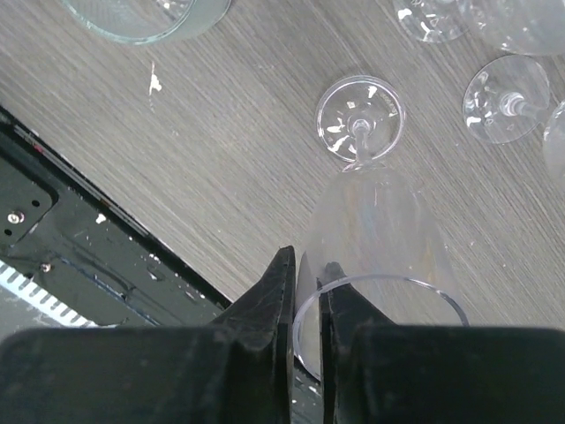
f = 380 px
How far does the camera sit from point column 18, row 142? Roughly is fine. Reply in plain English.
Roughly 32 cm.
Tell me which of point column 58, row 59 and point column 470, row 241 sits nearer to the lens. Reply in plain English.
Point column 58, row 59 is in front.
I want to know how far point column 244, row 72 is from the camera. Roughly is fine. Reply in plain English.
Approximately 28 cm.
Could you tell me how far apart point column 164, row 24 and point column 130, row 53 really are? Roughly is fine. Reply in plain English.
It comes to 3 cm.
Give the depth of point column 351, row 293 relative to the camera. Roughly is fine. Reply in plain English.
Close to 9 cm.
